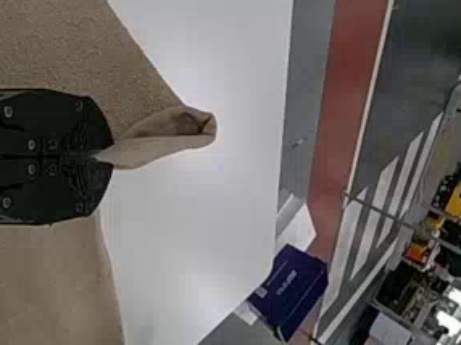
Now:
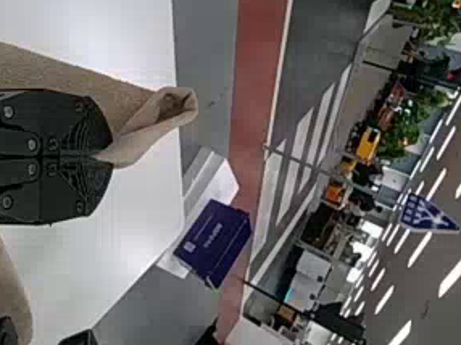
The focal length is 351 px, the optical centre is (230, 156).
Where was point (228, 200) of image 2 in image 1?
[304, 247]
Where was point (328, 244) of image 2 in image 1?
[408, 309]
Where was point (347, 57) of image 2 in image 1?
[439, 104]
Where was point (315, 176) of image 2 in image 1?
[396, 230]
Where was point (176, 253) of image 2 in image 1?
[248, 298]
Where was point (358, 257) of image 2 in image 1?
[445, 330]
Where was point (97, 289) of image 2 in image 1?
[183, 326]
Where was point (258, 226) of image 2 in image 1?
[331, 279]
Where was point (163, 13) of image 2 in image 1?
[282, 49]
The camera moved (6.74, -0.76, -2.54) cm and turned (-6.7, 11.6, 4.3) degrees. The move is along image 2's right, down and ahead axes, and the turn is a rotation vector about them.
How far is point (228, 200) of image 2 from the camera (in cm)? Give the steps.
Match in image 1: (304, 247)
Lens distortion: small
Without the rotation = (304, 247) rotated by (6.7, -11.6, -4.3) degrees = (236, 200)
Shift in x = 236 - 228 = 8 px, too small to triangulate
Estimated depth ≈ 294.5 cm
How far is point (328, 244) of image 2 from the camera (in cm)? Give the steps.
Match in image 1: (408, 309)
Lens distortion: small
Without the rotation = (408, 309) rotated by (6.7, -11.6, -4.3) degrees = (329, 243)
Shift in x = 329 - 328 = 1 px, too small to triangulate
Estimated depth ≈ 968.4 cm
